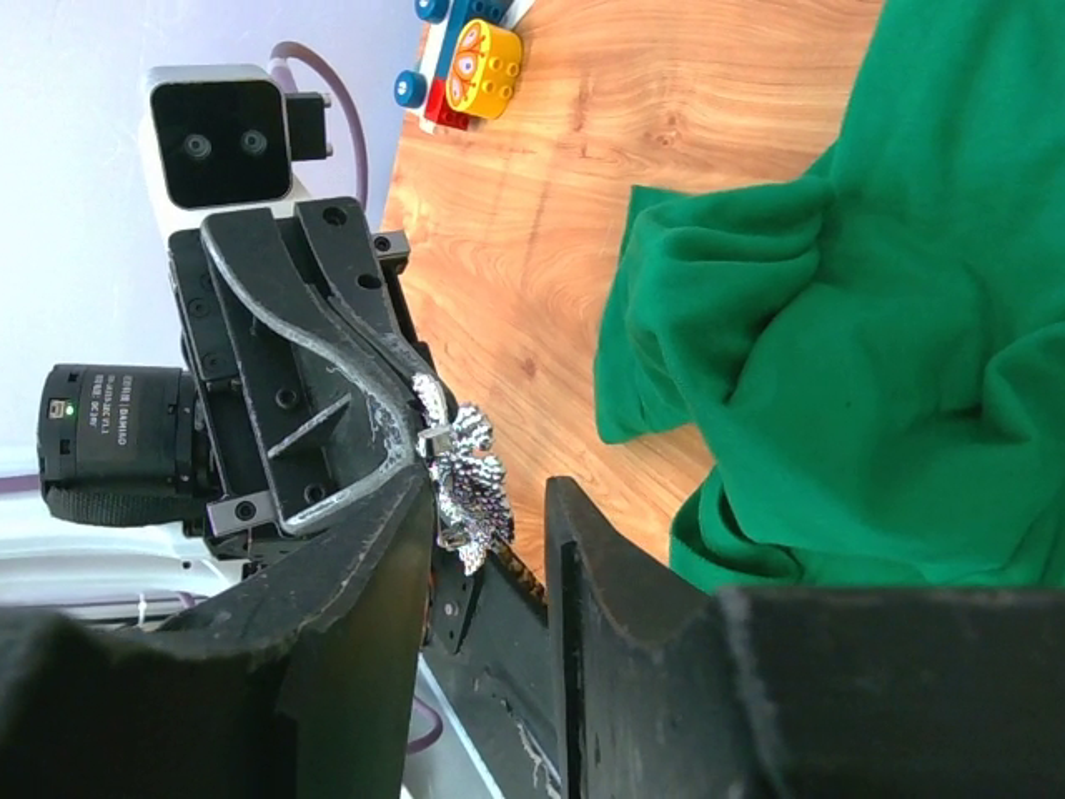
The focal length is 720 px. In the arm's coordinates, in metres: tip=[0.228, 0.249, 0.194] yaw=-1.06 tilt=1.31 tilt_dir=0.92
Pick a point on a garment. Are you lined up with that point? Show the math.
Garment: at (921, 323)
Spot straight below the gripper: (750, 494)
Offset right in the image ≈ 0.020 m
Offset up in the image ≈ 0.053 m
Image right, in the arm's axes = (cos(yaw), sin(yaw)) = (cos(-1.06), sin(-1.06)) = (0.489, -0.872)
Image up, in the arm's axes = (-sin(yaw), cos(yaw)) = (0.872, 0.489)
Move = offset right × image right + offset up × image up = 0.020 × (0.489, -0.872) + 0.053 × (0.872, 0.489) = (0.056, 0.008) m
Goal = tip + move = (0.228, 0.249) + (0.056, 0.008) = (0.284, 0.257) m
Length of the move = √(0.056² + 0.008²) = 0.057 m
Lined up (within 0.02 m)? 0.057 ≥ 0.02, so no
